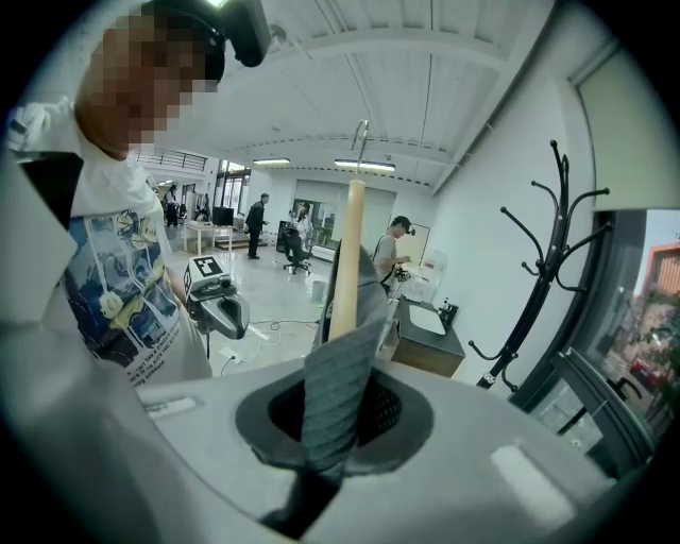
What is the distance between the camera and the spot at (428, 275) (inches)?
83.1in
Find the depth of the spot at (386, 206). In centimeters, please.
414.8cm
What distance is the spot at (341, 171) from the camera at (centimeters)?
413.4cm
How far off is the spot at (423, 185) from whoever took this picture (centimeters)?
377.4cm
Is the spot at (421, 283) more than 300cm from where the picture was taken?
no
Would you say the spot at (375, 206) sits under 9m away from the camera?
yes
